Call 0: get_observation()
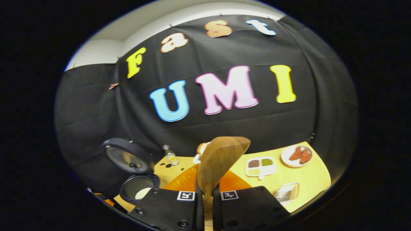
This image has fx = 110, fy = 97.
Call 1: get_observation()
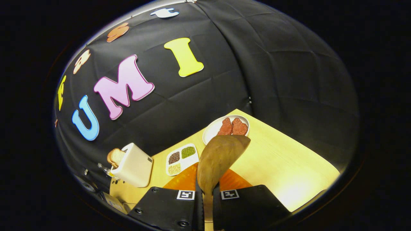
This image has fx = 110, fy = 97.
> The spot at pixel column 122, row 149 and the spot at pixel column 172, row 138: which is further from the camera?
the spot at pixel column 172, row 138
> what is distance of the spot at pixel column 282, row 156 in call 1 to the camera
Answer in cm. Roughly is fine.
22 cm
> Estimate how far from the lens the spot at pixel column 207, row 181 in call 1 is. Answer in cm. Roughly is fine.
7 cm
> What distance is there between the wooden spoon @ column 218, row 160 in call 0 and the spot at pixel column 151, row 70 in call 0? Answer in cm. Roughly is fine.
92 cm
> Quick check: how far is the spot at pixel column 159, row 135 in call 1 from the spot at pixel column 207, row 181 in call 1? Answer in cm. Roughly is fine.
61 cm
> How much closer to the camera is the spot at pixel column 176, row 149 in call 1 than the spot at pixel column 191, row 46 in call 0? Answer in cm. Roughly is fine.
14 cm
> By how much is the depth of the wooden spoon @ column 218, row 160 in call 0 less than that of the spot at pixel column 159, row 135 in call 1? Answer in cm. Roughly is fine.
52 cm
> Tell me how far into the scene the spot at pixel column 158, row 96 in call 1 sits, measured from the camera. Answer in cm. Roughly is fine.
53 cm
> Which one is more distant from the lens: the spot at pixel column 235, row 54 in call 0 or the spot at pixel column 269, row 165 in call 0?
the spot at pixel column 235, row 54 in call 0
